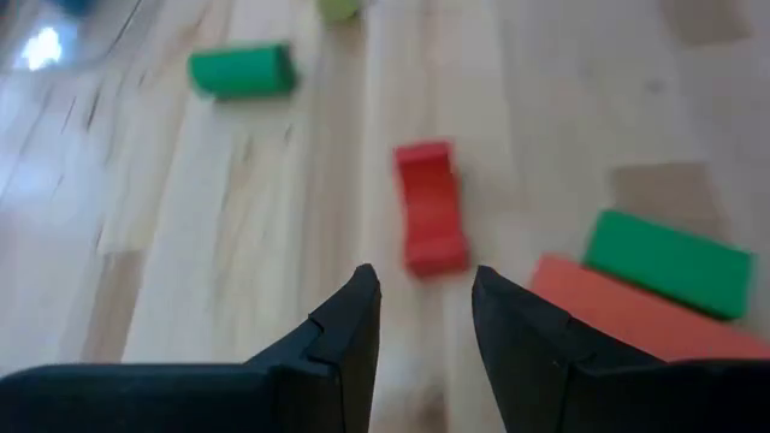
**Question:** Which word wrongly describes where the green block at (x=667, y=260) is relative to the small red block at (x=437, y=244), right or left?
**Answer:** left

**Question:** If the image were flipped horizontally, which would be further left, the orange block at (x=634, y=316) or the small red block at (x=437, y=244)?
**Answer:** the orange block

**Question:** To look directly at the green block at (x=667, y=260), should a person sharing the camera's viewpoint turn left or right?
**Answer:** right

